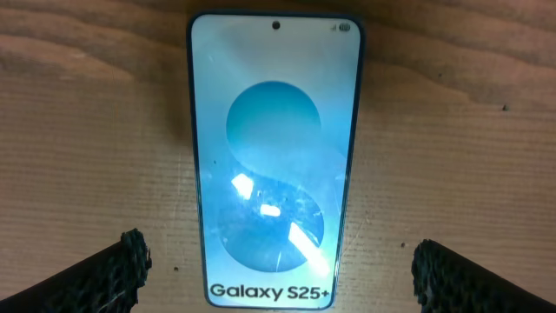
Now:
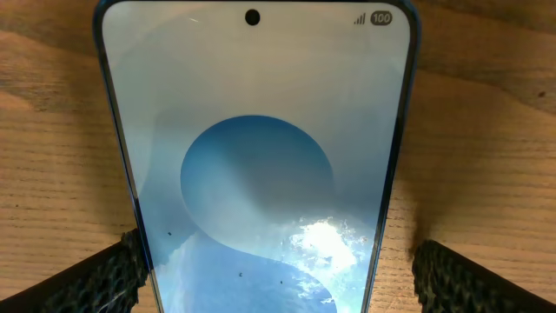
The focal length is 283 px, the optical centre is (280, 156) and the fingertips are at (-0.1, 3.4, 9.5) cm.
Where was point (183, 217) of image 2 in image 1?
[225, 149]
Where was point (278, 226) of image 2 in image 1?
[285, 157]
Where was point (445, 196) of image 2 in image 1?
[390, 140]
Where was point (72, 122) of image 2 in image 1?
[157, 88]
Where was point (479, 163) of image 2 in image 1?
[410, 118]
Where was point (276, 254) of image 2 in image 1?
[284, 177]
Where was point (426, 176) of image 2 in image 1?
[378, 126]
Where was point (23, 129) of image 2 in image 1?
[126, 94]
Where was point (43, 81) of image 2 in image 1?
[144, 62]
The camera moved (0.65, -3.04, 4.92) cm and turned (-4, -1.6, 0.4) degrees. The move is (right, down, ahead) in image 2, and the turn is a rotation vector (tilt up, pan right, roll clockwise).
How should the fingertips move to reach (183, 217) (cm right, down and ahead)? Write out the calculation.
Same point in image 1: (225, 149)
Lens distortion: small
Without the rotation = (225, 149) rotated by (4, 1.6, -0.4) degrees = (233, 130)
Disparity in y = 130 − 217 = -87 px
Pixels from centre = 130 − 156 = -26 px
Depth = (focal length × move down − pixels from centre × move ahead) / disparity = (283 × (-3.04) − (-26) × 4.92) / (-87) = (-860.32 − (-127.92)) / (-87) = -732.4 / (-87) = 8.4 cm
Right of the camera = (x − centre x) × depth / focal length = (183 − 280) × 8.4 / 283 = -2.9 cm
Down from the camera = (y − centre y) × depth / focal length = (217 − 156) × 8.4 / 283 = 1.8 cm
Offset = (right, down, depth) − fingertips = (-2.9, 1.8, 8.4) − (-0.1, 3.4, 9.5) = (-2.8, -1.6, -1.1) cm
Would closing now pinch that exact spot? no
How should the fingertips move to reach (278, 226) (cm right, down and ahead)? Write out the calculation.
Same point in image 1: (285, 157)
Lens distortion: small
Without the rotation = (285, 157) rotated by (4, 1.6, -0.4) degrees = (293, 137)
Disparity in y = 137 − 226 = -89 px
Pixels from centre = 137 − 156 = -19 px
Depth = (focal length × move down − pixels from centre × move ahead) / disparity = (283 × (-3.04) − (-19) × 4.92) / (-89) = (-860.32 − (-93.48)) / (-89) = -766.84 / (-89) = 8.6 cm
Right of the camera = (x − centre x) × depth / focal length = (278 − 280) × 8.6 / 283 = -0.1 cm
Down from the camera = (y − centre y) × depth / focal length = (226 − 156) × 8.6 / 283 = 2.1 cm
Offset = (right, down, depth) − fingertips = (-0.1, 2.1, 8.6) − (-0.1, 3.4, 9.5) = (0.0, -1.3, -0.9) cm
Would closing now pinch that exact spot? maybe
